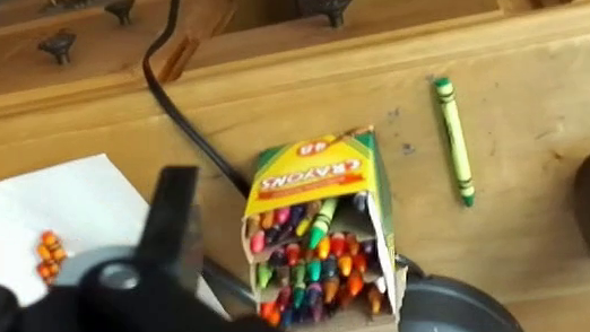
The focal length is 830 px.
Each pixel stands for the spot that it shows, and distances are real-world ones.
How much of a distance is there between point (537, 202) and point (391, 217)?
0.09m

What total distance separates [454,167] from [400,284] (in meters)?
0.08

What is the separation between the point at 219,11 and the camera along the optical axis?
77.9 cm

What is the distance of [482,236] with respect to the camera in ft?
1.81

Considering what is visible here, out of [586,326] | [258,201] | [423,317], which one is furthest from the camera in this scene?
[586,326]

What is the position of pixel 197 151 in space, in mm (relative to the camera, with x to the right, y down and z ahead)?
(-64, -10, 541)

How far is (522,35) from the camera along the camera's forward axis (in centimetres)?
49.2

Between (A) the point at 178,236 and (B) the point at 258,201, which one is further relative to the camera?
(B) the point at 258,201

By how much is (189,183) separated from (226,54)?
440 millimetres

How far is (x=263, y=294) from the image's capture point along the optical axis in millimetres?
453

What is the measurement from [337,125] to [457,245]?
0.12 m

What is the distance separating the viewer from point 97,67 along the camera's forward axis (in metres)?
0.61

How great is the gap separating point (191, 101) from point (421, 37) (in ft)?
0.49

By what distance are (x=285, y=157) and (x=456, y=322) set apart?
5.94 inches

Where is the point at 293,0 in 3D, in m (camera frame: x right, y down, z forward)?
(-0.003, -0.248, 1.225)

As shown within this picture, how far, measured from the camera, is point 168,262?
124 millimetres

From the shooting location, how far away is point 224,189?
55.2 centimetres

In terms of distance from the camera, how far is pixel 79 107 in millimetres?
548

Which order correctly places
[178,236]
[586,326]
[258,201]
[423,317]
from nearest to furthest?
[178,236] → [258,201] → [423,317] → [586,326]

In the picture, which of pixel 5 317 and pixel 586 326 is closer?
pixel 5 317

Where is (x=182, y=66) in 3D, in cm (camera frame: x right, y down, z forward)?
(-8.0, -7.1, 58.2)

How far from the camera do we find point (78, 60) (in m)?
0.64
